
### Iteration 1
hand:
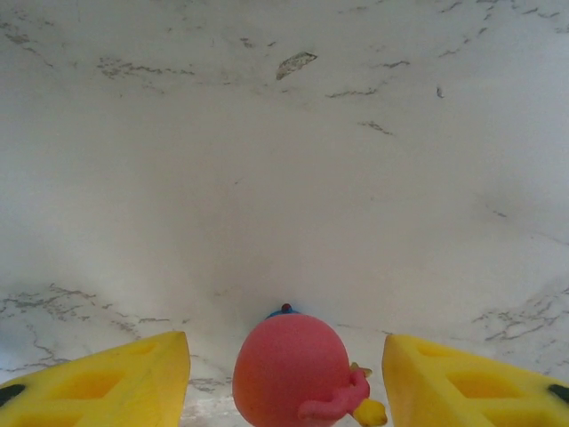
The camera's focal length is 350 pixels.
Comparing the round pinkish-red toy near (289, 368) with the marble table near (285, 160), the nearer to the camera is the round pinkish-red toy.
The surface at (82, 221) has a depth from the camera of 11.4 cm.
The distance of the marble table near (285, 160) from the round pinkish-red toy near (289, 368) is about 6.4 cm.

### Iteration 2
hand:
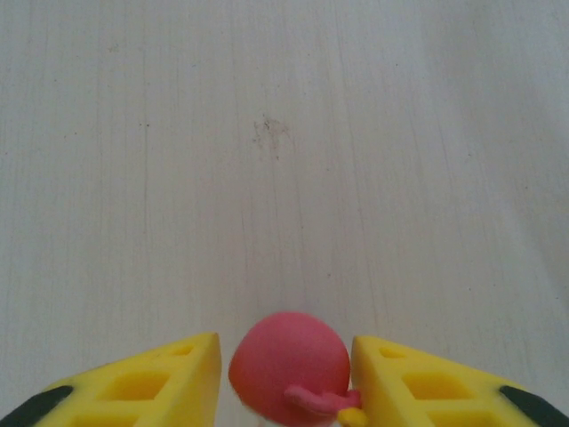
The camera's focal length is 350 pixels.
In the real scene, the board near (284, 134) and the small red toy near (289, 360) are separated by 8.3 cm, point to point.
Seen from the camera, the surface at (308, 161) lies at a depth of 12.8 cm.

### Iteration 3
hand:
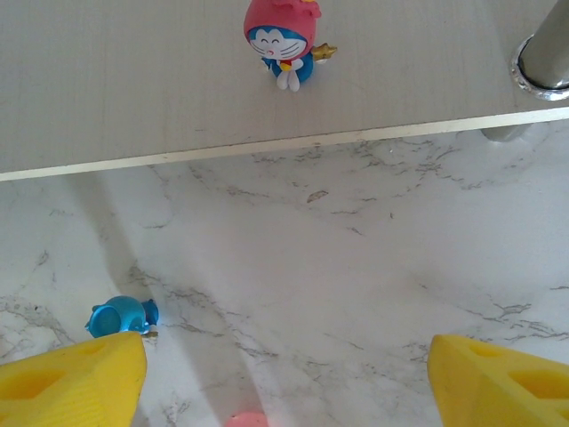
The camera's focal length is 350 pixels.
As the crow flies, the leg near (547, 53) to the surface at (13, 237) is 36.8 cm.

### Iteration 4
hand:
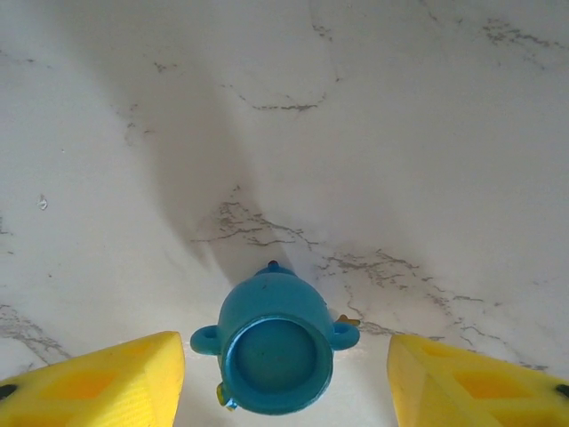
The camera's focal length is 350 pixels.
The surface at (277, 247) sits 11.2 cm from the camera.
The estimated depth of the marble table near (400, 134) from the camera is 10.7 cm.
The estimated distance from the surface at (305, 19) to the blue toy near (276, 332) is 8.6 cm.
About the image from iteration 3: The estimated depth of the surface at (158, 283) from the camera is 25.0 cm.

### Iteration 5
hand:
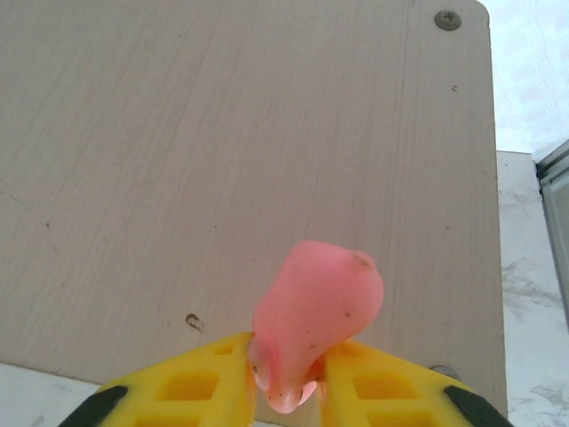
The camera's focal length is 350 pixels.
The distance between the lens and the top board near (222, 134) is 13.7 cm.
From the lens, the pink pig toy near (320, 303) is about 8.3 cm away.
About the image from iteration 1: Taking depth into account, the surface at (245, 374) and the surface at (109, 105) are 9.2 cm apart.

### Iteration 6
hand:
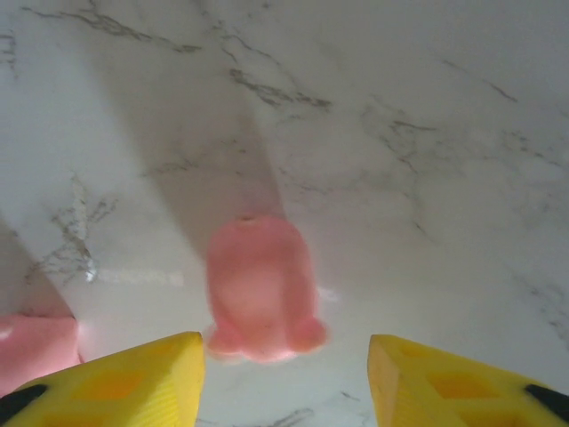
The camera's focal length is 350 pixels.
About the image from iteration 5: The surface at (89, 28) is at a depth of 15.8 cm.
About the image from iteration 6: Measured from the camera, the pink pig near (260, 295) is 9.1 cm away.
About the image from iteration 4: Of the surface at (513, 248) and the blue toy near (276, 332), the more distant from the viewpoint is the surface at (513, 248).
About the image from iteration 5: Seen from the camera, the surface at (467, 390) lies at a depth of 6.3 cm.
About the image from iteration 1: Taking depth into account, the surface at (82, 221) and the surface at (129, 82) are 4.8 cm apart.
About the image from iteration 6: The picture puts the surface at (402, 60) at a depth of 9.7 cm.
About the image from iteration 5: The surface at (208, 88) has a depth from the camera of 14.6 cm.
